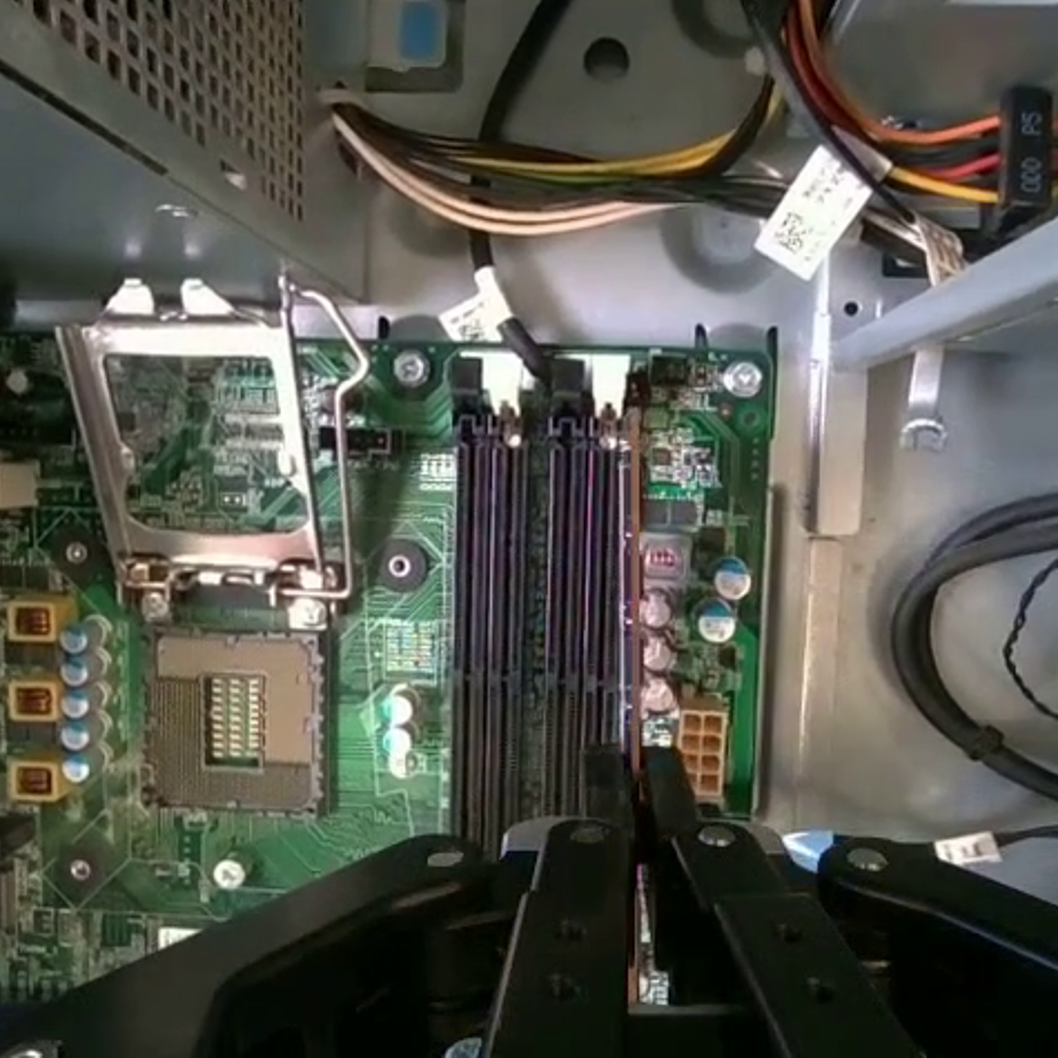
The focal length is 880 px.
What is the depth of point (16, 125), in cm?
9.4
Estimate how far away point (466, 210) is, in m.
0.18
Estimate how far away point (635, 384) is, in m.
0.18
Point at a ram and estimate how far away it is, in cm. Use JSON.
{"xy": [631, 591], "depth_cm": 18.8}
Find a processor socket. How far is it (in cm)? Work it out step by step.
Position in the image: (237, 713)
Edge pixels: (148, 719), (319, 724)
Size in the image = sqrt((319 - 148)**2 + (724 - 719)**2) = 171 px
True size ~ 4.0 cm
Depth = focal length * true size / size in the image = 880 * 4.0 / 171 = 20.6 cm
